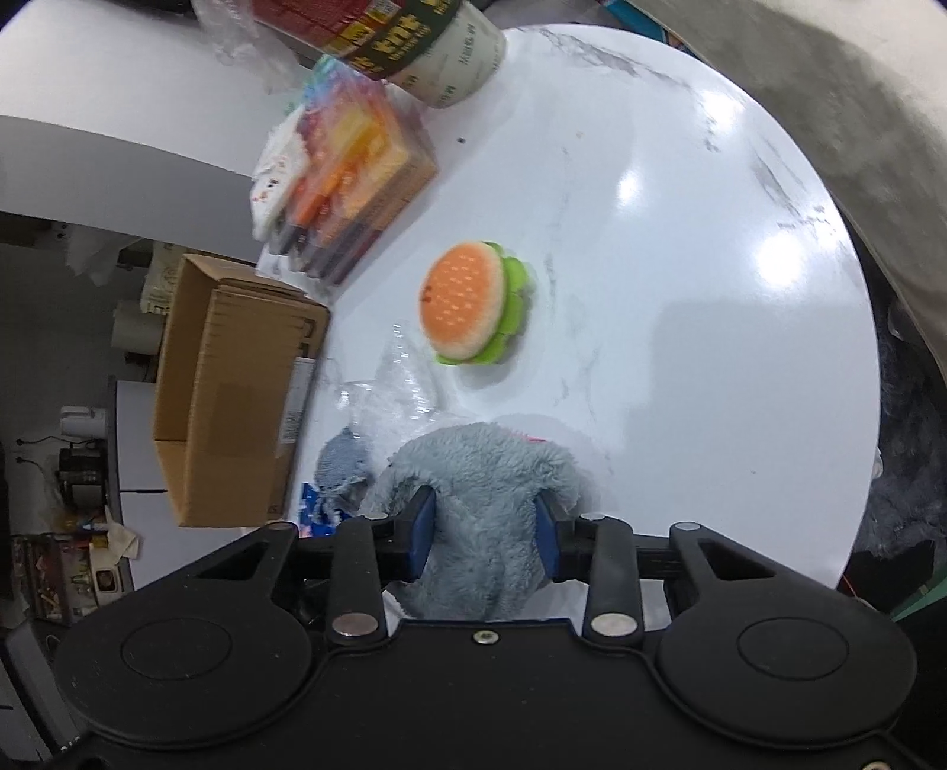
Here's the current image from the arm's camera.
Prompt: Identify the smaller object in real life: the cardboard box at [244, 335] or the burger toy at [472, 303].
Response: burger toy

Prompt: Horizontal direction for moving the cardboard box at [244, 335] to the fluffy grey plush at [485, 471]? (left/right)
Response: right

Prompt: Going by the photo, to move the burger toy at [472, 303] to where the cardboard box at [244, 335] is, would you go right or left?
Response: left

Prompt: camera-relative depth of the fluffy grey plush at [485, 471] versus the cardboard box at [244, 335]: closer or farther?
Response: closer

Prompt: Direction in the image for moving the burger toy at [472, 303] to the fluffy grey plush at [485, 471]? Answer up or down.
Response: down

